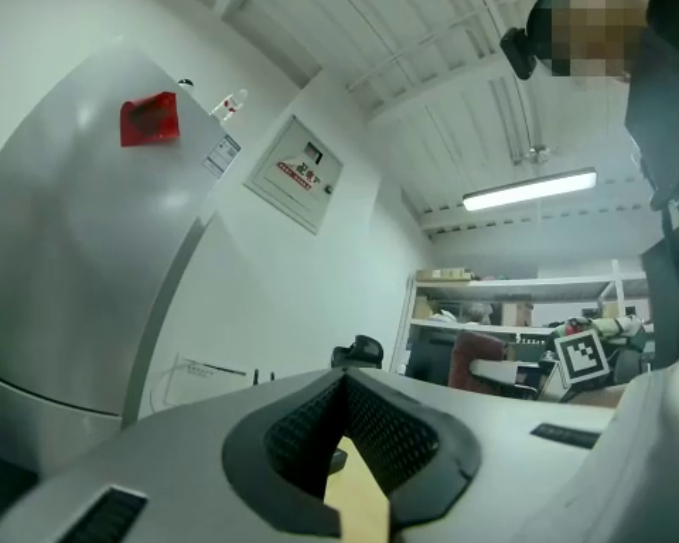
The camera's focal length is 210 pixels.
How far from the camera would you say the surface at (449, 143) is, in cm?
165.5 centimeters
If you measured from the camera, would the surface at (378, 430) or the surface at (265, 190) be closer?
the surface at (378, 430)
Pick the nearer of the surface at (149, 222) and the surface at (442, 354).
the surface at (149, 222)
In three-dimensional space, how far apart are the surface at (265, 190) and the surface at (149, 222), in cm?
64.3 centimeters
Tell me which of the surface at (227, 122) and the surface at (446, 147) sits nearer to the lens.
the surface at (227, 122)
